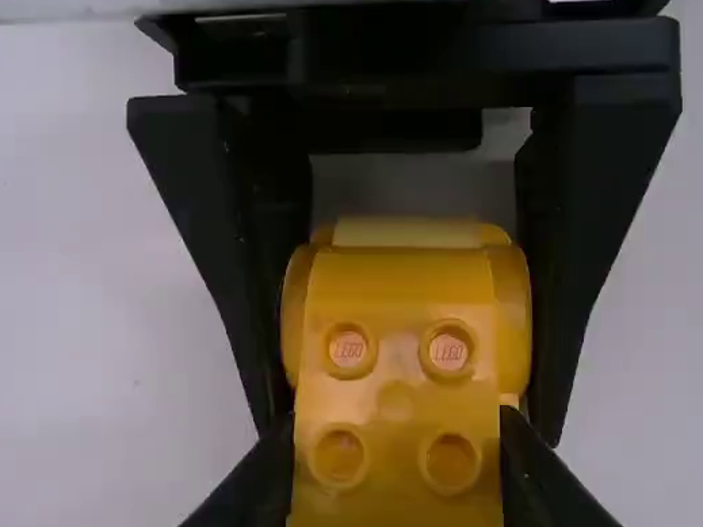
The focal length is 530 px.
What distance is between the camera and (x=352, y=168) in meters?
0.163

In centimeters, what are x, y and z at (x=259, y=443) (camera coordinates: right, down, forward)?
(-1.4, 2.7, 8.1)

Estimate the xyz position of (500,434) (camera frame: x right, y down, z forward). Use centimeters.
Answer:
(2.3, 2.6, 8.1)

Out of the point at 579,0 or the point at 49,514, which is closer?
the point at 579,0

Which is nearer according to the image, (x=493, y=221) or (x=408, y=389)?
(x=408, y=389)

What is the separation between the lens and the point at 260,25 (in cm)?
9.9

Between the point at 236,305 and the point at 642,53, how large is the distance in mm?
87

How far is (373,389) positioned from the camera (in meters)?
0.084

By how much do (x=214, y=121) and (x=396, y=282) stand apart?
0.142 feet

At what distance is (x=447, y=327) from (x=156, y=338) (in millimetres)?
99

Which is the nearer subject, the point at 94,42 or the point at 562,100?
the point at 562,100

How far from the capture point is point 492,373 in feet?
0.273

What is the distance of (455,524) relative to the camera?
0.078 meters

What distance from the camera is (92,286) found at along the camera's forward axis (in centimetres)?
16.3

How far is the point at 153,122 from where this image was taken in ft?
0.318

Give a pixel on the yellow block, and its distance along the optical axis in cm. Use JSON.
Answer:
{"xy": [397, 500], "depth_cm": 7.9}

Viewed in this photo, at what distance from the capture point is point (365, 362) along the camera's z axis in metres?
0.085
